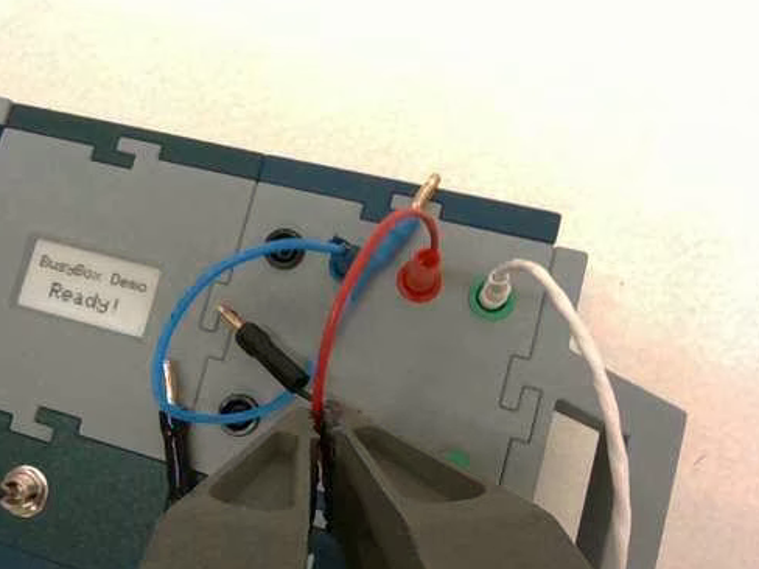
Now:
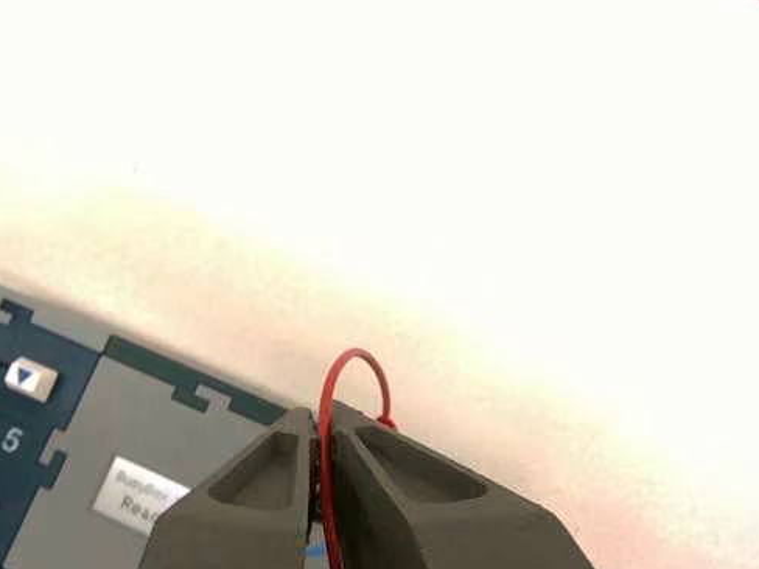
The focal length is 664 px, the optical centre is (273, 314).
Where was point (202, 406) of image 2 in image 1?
[127, 162]
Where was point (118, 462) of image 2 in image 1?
[40, 245]
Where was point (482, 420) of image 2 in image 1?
[488, 177]
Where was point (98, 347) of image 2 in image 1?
out of view
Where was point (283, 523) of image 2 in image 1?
on the gripper
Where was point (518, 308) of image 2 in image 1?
[513, 41]
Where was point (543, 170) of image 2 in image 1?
out of view
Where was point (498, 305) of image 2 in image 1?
[489, 42]
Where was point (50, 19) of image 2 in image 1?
out of view
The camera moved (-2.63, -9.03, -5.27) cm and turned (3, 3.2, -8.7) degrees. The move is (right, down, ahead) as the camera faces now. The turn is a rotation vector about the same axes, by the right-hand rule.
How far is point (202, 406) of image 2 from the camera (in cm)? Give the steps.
In image 1: (127, 162)
Lens distortion: small
Without the rotation = (127, 162) rotated by (-3, -3.2, 8.7) degrees = (112, 173)
Shift in y = 173 - 406 = -233 px
Pixels from centre = 173 - 314 = -141 px
Depth = (focal length * move down - pixels from centre * move ahead) / shift = (664 * (-9.03) - (-141) * (-5.27)) / (-233) = (-5995.92 - 743.07) / (-233) = -6738.99 / (-233) = 28.9 cm
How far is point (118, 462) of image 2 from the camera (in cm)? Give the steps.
In image 1: (40, 245)
Lens distortion: small
Without the rotation = (40, 245) rotated by (-3, -3.2, 8.7) degrees = (10, 241)
Shift in y = 241 - 462 = -221 px
Pixels from centre = 241 - 314 = -73 px
Depth = (focal length * move down - pixels from centre * move ahead) / shift = (664 * (-9.03) - (-73) * (-5.27)) / (-221) = (-5995.92 - 384.71) / (-221) = -6380.63 / (-221) = 28.9 cm
